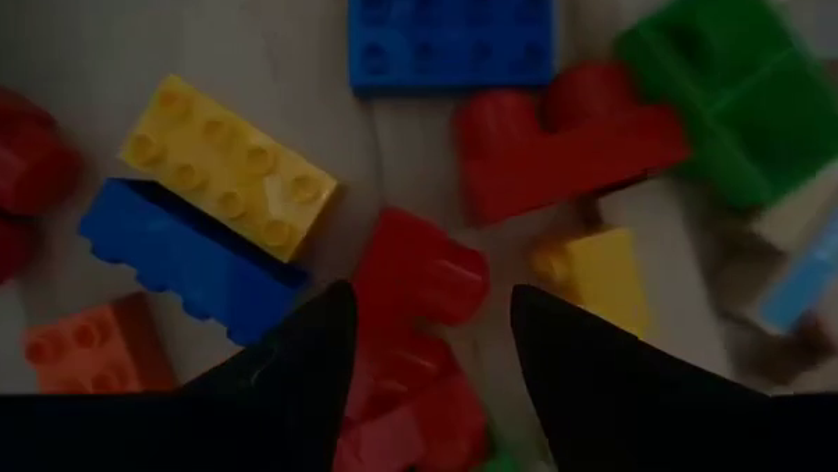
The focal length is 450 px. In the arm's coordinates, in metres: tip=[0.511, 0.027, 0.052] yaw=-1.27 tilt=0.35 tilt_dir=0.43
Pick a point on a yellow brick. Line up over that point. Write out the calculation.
Yellow brick: at (212, 158)
Where the gripper would land: (434, 283)
Offset right in the image ≈ -0.070 m
Offset up in the image ≈ 0.038 m
Image right, in the arm's axes = (cos(yaw), sin(yaw)) = (cos(-1.27), sin(-1.27)) = (0.296, -0.955)
Image up, in the arm's axes = (-sin(yaw), cos(yaw)) = (0.955, 0.296)
Move = offset right × image right + offset up × image up = -0.070 × (0.296, -0.955) + 0.038 × (0.955, 0.296) = (0.016, 0.078) m
Target = tip + move = (0.511, 0.027) + (0.016, 0.078) = (0.527, 0.105) m
Length of the move = √(0.016² + 0.078²) = 0.080 m
Lined up to begin with (within 0.02 m)? 0.080 ≥ 0.02, so no
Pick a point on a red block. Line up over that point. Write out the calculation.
Red block: at (607, 142)
Where the gripper would land: (434, 283)
Offset right in the image ≈ 0.050 m
Offset up in the image ≈ 0.042 m
Image right, in the arm's axes = (cos(yaw), sin(yaw)) = (cos(-1.27), sin(-1.27)) = (0.296, -0.955)
Image up, in the arm's axes = (-sin(yaw), cos(yaw)) = (0.955, 0.296)
Move = offset right × image right + offset up × image up = 0.050 × (0.296, -0.955) + 0.042 × (0.955, 0.296) = (0.055, -0.035) m
Target = tip + move = (0.511, 0.027) + (0.055, -0.035) = (0.566, -0.008) m
Length of the move = √(0.055² + (-0.035)²) = 0.065 m
Lined up to begin with (within 0.02 m)? 0.065 ≥ 0.02, so no
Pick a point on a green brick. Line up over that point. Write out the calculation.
Green brick: at (716, 56)
Where the gripper would land: (434, 283)
Offset right in the image ≈ 0.082 m
Offset up in the image ≈ 0.068 m
Image right, in the arm's axes = (cos(yaw), sin(yaw)) = (cos(-1.27), sin(-1.27)) = (0.296, -0.955)
Image up, in the arm's axes = (-sin(yaw), cos(yaw)) = (0.955, 0.296)
Move = offset right × image right + offset up × image up = 0.082 × (0.296, -0.955) + 0.068 × (0.955, 0.296) = (0.089, -0.058) m
Target = tip + move = (0.511, 0.027) + (0.089, -0.058) = (0.600, -0.031) m
Length of the move = √(0.089² + (-0.058)²) = 0.106 m
Lined up to begin with (within 0.02 m)? 0.106 ≥ 0.02, so no
